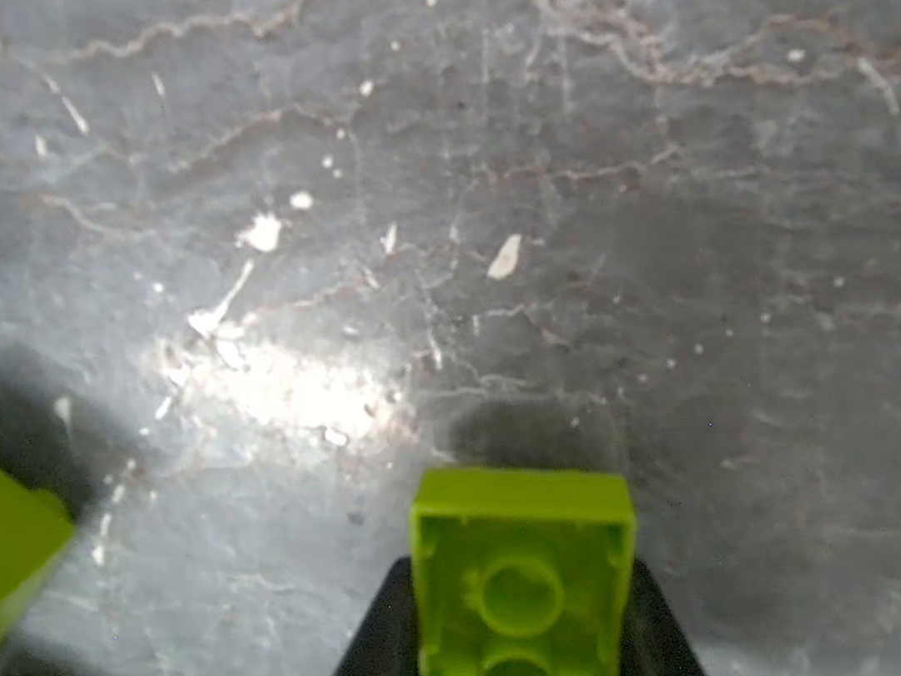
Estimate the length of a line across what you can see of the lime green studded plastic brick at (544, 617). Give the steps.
Physical size ≈ 2.9 cm
Edges: (419, 617), (621, 617)
Apparent size = 621 - 419 = 202 px
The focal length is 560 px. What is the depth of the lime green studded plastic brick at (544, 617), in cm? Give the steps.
Distance = focal length × physical size / apparent size = 560 × 2.9 / 202 = 8.0 cm
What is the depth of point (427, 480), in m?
0.082
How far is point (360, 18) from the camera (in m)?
0.077
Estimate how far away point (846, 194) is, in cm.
7.9
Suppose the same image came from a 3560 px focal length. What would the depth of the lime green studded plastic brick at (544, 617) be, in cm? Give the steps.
Distance = focal length × physical size / apparent size = 3560 × 2.9 / 202 = 51.1 cm
